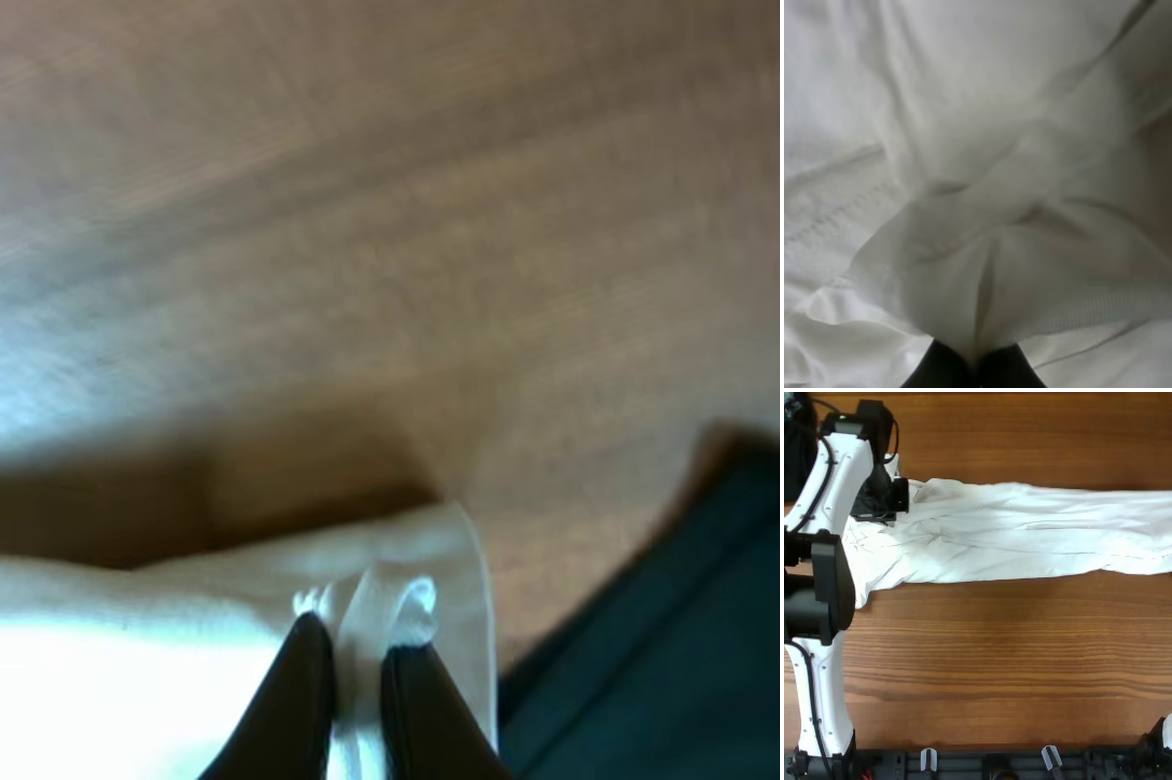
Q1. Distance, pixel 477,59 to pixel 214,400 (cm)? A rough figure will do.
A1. 12

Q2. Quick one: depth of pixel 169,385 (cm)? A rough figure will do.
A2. 22

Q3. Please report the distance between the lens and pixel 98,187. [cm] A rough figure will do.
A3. 21

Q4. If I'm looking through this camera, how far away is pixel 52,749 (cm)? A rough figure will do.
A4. 24

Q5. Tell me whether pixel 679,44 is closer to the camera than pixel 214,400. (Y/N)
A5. Y

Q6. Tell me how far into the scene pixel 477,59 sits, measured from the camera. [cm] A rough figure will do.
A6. 19

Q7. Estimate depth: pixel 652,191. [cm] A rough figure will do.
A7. 19

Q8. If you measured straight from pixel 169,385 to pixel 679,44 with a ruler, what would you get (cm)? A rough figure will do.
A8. 17

